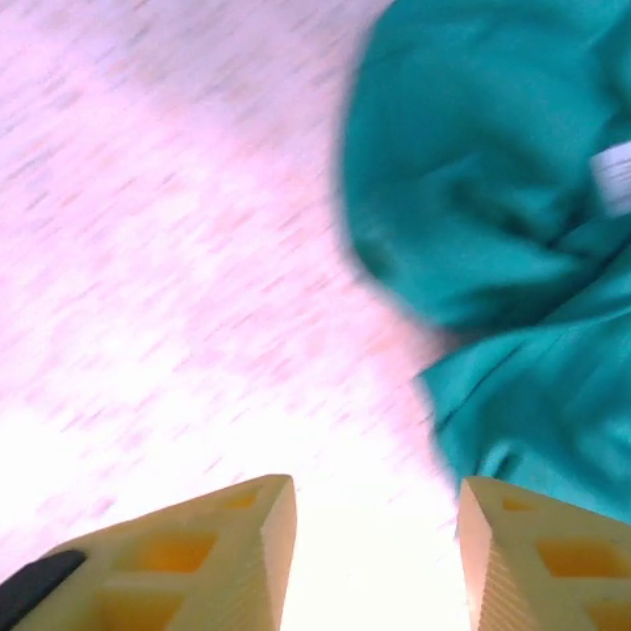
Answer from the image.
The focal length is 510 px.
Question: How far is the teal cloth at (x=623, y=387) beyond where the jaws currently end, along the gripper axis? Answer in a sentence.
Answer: Only counting the approach direction, the teal cloth is forward of the fingertip plane by 4.0in.

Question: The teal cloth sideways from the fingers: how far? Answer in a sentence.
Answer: The lateral move that lines the hand up with the teal cloth is 3.8in to the right.

